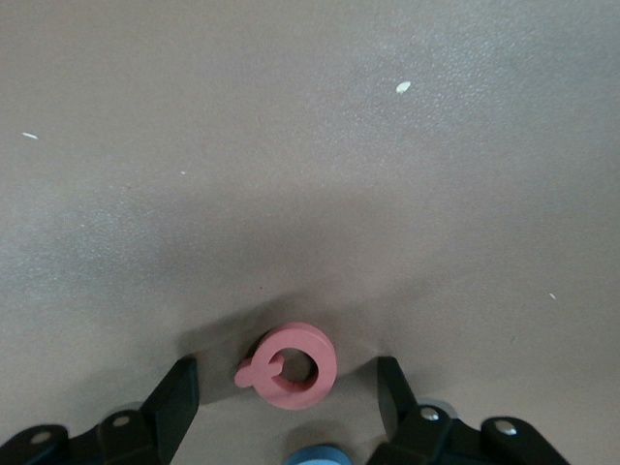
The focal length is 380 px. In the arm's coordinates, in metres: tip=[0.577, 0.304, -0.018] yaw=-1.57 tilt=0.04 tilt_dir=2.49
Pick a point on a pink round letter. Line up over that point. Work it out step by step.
Pink round letter: pixel (292, 366)
Where the gripper would land: (287, 370)
Gap right in the picture ≈ 0.003 m
Gap up in the picture ≈ 0.008 m
Picture right, in the arm's axes = (cos(yaw), sin(yaw)) = (cos(-1.57), sin(-1.57)) = (0.001, -1.000)
Picture up, in the arm's axes = (-sin(yaw), cos(yaw)) = (1.000, 0.001)
Move = gap right × picture right + gap up × picture up = 0.003 × (0.001, -1.000) + 0.008 × (1.000, 0.001) = (0.008, -0.003) m
Goal = tip + move = (0.577, 0.304) + (0.008, -0.003) = (0.585, 0.301) m
Distance to move = √(0.008² + (-0.003)²) = 0.009 m
Lined up before the move (within 0.02 m)? 0.009 < 0.02, so yes
